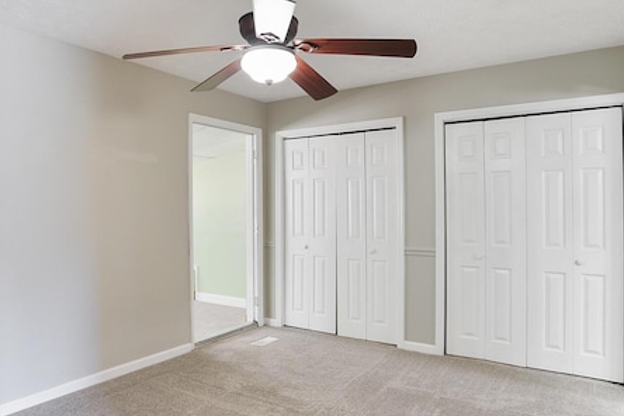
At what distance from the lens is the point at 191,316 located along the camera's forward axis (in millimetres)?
4217

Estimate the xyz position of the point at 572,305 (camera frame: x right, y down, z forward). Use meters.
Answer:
(1.96, 0.75, 3.87)

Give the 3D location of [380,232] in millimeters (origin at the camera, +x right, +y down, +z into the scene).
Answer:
(631, 238, 4655)

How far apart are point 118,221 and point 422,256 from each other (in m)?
2.61

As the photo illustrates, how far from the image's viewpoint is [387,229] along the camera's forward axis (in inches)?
182

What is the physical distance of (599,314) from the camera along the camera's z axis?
3.79 metres

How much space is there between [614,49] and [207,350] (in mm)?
3949

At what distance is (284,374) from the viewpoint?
366 cm

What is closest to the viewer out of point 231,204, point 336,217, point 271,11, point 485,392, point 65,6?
point 271,11

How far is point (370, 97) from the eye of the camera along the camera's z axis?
4617mm

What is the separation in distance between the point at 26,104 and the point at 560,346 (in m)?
4.25

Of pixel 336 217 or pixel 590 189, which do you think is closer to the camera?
pixel 590 189

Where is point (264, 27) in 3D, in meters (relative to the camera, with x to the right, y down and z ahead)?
(-0.21, -0.77, 2.06)

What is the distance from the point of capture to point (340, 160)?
191 inches

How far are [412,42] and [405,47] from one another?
0.13 ft

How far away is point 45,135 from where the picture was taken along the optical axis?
3066mm

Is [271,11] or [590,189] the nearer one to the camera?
[271,11]

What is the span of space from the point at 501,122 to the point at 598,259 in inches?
49.5

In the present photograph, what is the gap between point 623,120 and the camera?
371 centimetres

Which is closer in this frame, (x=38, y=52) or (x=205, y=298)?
(x=38, y=52)

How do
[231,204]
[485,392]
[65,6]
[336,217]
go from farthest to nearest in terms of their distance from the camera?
[231,204] → [336,217] → [485,392] → [65,6]

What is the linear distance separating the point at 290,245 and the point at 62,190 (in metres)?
2.54

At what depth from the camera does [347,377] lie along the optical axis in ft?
12.0
